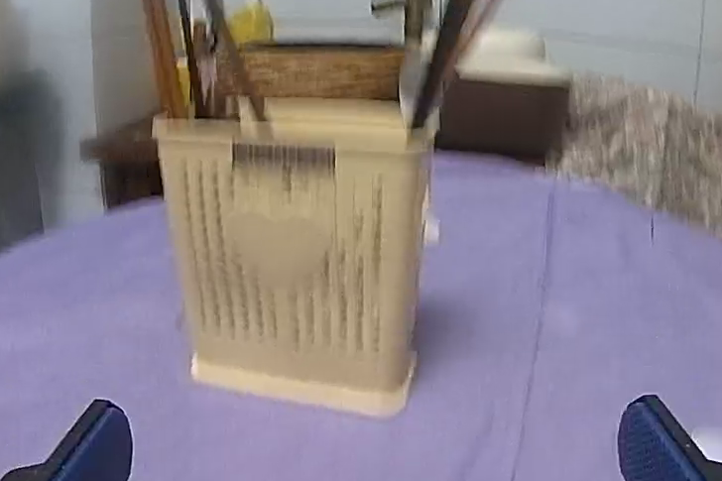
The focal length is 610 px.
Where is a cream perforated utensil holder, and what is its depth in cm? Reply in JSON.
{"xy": [293, 218], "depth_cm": 29.9}
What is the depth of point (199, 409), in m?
0.328
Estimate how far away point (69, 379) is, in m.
0.341
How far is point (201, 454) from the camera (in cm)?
29.3
